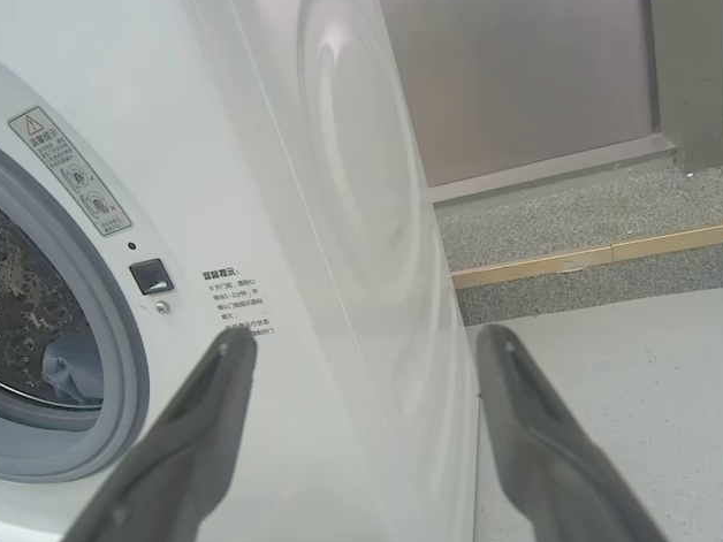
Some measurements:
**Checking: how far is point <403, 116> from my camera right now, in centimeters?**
67cm.

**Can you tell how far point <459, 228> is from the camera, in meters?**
It's 1.16m away.

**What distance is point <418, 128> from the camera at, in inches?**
Depth: 50in.

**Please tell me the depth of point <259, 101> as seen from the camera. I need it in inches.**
12in.

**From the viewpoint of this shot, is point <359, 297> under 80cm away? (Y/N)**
Y

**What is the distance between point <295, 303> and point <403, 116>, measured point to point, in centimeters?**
That's roughly 41cm.

